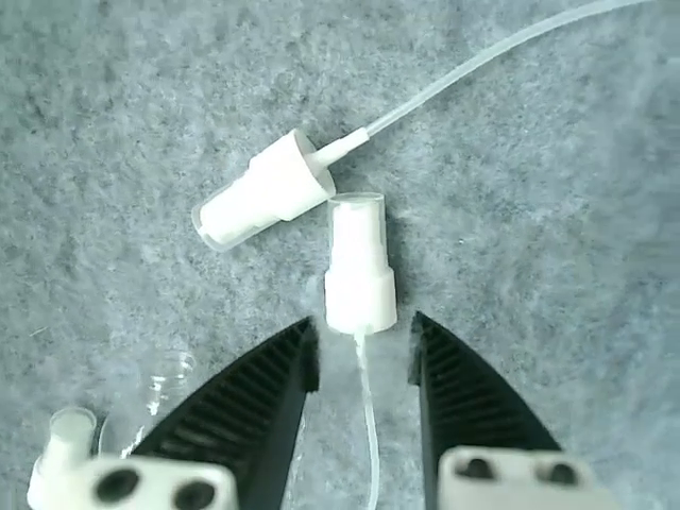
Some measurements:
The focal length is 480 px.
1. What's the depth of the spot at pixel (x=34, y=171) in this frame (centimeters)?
About 17 cm
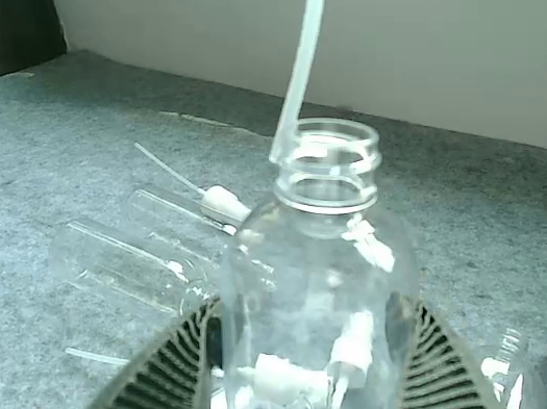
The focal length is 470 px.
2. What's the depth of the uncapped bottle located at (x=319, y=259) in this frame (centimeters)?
About 11 cm
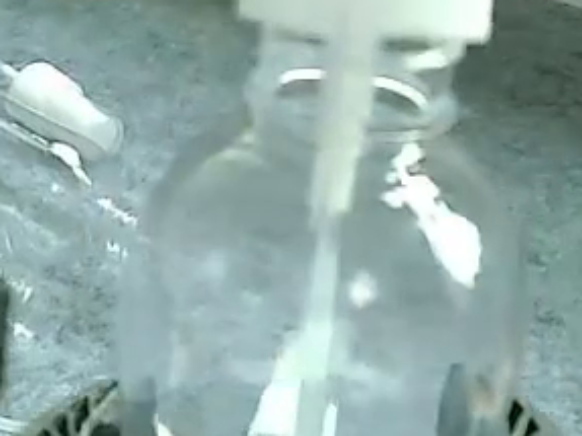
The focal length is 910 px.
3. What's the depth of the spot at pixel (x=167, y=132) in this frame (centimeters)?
About 34 cm
